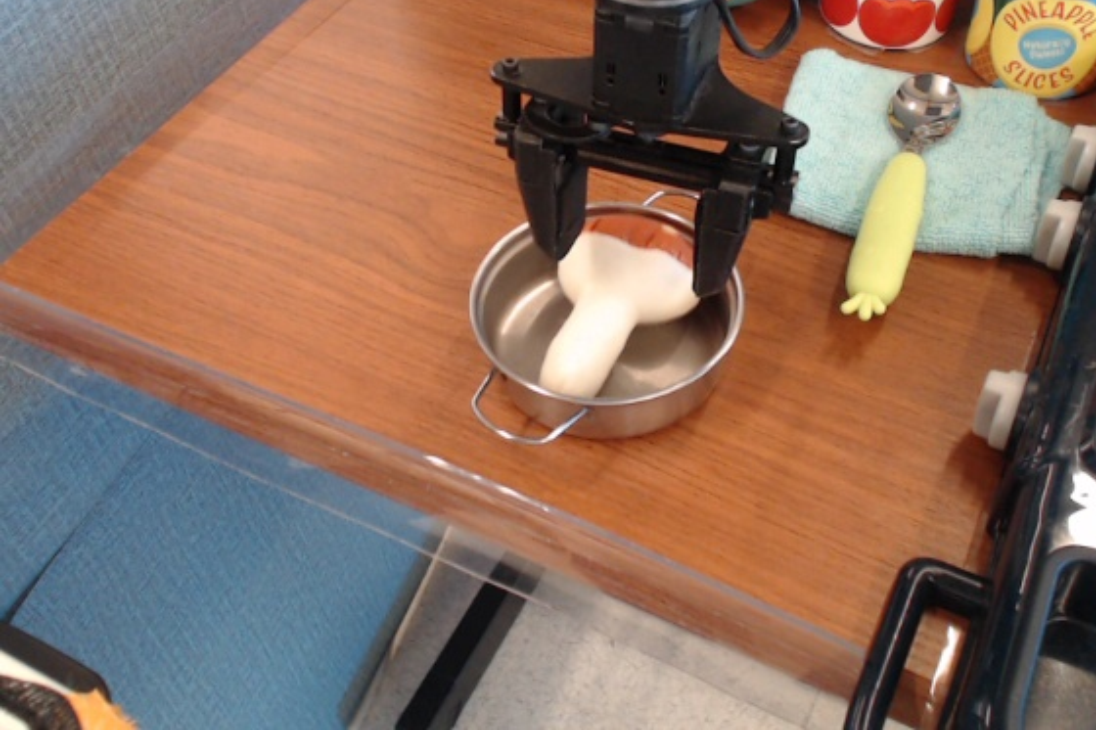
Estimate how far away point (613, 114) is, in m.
0.361
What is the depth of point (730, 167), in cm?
36.6
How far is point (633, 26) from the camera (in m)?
0.339
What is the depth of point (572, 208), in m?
0.409
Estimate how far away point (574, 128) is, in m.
0.385
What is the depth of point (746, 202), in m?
0.363
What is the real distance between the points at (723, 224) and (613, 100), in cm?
5.1
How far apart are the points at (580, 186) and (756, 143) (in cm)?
7.9
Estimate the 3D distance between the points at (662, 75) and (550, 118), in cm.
4.8
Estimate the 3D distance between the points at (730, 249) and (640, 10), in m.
0.087
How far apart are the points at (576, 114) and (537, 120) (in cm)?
1.6
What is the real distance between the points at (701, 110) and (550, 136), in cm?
5.0
